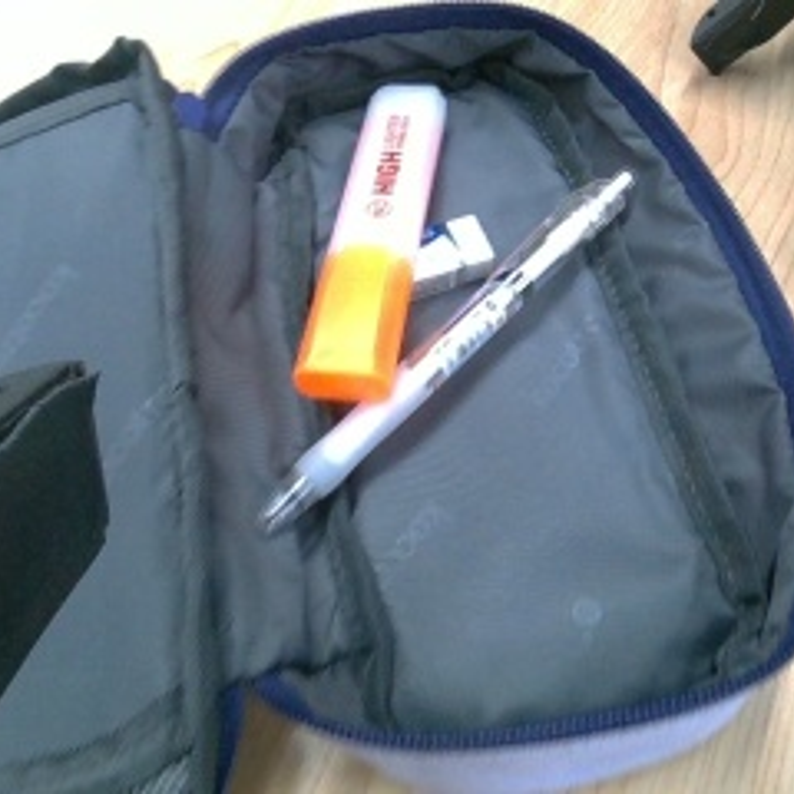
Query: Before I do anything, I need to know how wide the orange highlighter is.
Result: 24 mm
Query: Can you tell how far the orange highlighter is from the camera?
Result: 193 mm
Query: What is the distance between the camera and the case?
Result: 179 mm
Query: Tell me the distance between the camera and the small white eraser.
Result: 212 mm
